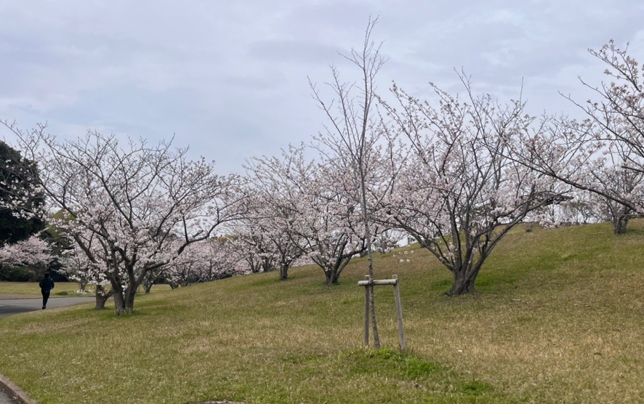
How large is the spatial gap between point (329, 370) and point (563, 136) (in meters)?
9.87

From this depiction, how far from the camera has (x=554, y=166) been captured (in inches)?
643

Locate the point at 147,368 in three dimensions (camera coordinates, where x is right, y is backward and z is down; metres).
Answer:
(-2.67, -9.28, 2.54)

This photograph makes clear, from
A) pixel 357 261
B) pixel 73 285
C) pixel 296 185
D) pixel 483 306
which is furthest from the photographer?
pixel 73 285

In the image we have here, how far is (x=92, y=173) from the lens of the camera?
19.8 meters

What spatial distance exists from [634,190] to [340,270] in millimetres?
11871

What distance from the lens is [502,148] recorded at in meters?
16.3

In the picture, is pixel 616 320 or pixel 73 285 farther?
pixel 73 285

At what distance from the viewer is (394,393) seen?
6.56 meters

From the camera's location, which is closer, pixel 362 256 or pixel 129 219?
pixel 129 219

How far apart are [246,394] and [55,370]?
4028 millimetres

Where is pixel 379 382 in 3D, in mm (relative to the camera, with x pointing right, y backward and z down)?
(674, -7058, 2119)

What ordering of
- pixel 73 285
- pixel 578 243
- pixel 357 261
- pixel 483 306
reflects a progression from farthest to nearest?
1. pixel 73 285
2. pixel 357 261
3. pixel 578 243
4. pixel 483 306

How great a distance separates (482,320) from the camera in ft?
42.4

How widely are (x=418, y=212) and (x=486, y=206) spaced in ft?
6.49

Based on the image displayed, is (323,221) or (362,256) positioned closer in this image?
(323,221)

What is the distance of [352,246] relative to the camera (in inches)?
925

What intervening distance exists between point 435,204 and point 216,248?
30.9 m

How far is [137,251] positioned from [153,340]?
294 inches

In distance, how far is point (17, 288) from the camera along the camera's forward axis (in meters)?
44.3

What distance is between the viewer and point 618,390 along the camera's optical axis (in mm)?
6383

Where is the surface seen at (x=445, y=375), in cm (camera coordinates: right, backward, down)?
(151, -729, 211)

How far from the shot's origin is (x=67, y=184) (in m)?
19.9
